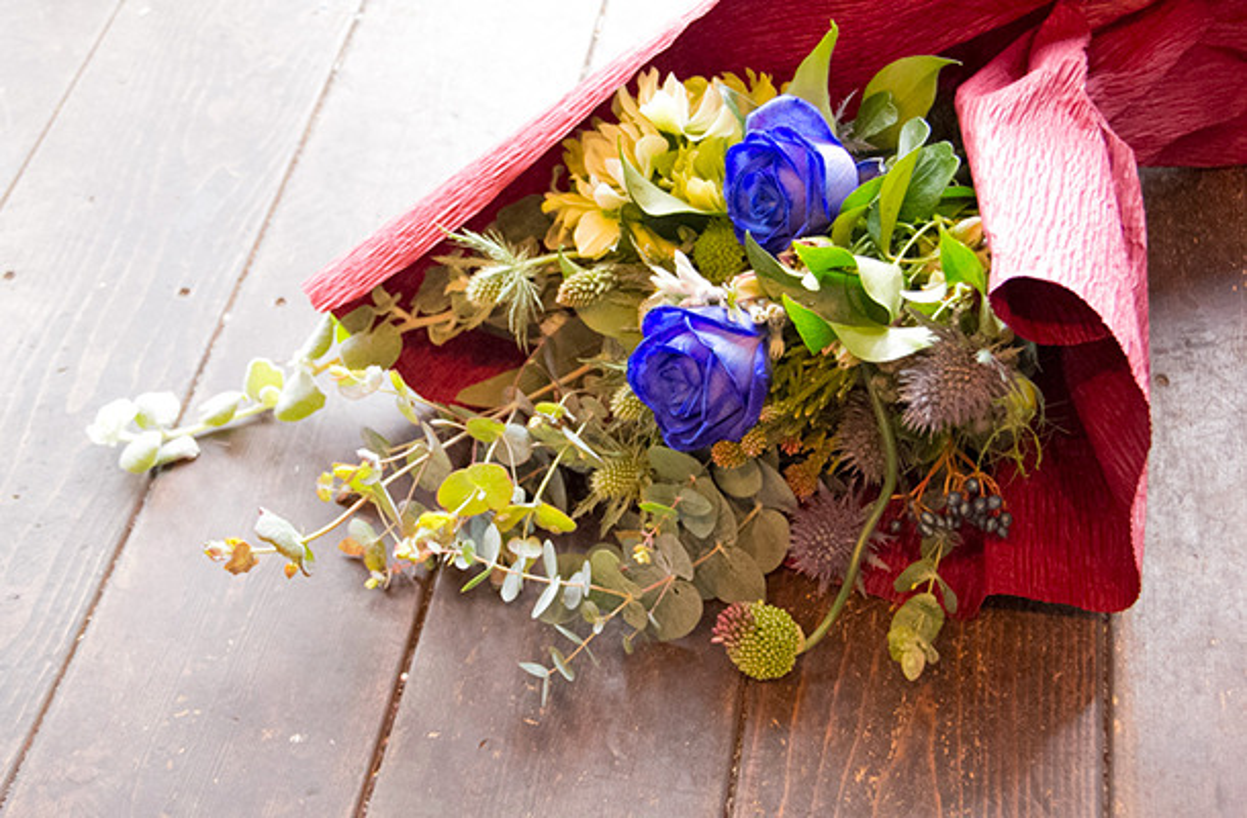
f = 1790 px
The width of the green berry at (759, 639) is 1.1 inches.
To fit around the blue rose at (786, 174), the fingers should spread 1.8 inches.
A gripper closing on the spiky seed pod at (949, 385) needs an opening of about 1.5 inches.
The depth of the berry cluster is 26.1 inches.
